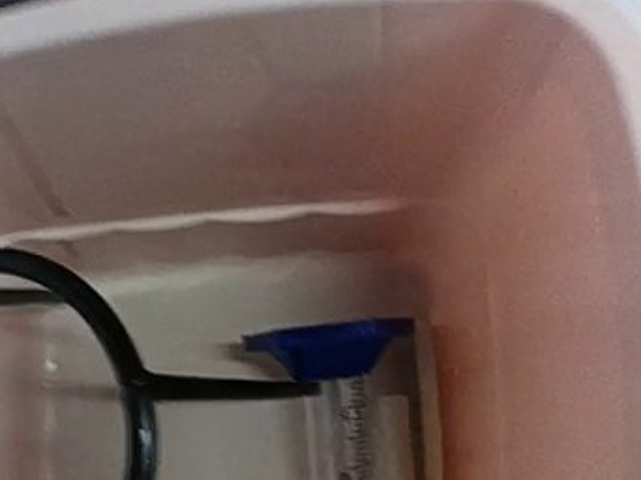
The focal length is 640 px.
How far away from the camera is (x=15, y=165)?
167 mm

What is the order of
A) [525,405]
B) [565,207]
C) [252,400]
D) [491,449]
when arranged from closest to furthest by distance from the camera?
[565,207] < [525,405] < [491,449] < [252,400]

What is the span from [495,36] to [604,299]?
54 mm

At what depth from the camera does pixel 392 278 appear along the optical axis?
0.795ft

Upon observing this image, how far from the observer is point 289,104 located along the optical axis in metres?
0.146

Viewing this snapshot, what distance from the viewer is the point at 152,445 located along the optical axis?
0.112m

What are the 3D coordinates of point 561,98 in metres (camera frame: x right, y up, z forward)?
(0.049, 0.029, 0.122)

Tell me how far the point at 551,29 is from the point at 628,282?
48mm

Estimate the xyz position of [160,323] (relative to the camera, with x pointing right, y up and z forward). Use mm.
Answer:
(-63, -33, 245)

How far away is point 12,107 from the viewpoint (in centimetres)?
13.8

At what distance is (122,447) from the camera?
0.760 ft

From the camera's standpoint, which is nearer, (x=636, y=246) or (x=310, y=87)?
(x=636, y=246)

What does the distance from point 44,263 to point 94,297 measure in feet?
0.046

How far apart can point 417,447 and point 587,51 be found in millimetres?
153

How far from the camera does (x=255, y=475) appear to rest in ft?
0.746

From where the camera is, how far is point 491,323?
0.581 feet

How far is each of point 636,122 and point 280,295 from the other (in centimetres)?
16.3

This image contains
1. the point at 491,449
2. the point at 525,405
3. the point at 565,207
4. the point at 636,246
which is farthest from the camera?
the point at 491,449

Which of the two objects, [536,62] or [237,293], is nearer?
[536,62]

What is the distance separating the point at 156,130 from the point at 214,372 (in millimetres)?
115

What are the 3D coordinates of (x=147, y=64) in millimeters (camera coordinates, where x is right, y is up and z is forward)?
(-35, 38, 128)

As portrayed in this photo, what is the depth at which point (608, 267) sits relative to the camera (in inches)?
4.51

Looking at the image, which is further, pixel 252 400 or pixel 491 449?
pixel 252 400
